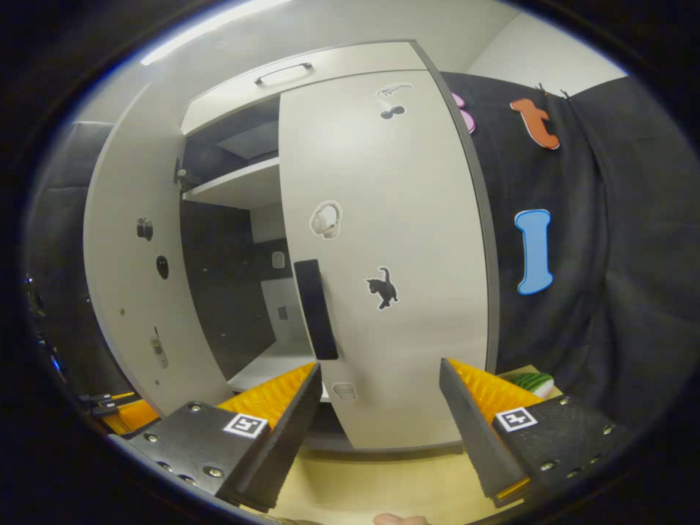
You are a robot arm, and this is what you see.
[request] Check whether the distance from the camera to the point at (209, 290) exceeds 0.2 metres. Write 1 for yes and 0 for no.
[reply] 1
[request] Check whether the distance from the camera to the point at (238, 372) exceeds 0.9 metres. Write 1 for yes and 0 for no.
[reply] 0
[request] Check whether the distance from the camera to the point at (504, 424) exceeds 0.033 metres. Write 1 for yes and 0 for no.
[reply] 1
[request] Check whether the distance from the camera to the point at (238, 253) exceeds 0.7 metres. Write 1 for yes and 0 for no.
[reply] 0
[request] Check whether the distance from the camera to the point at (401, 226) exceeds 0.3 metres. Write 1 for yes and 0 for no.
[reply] 0
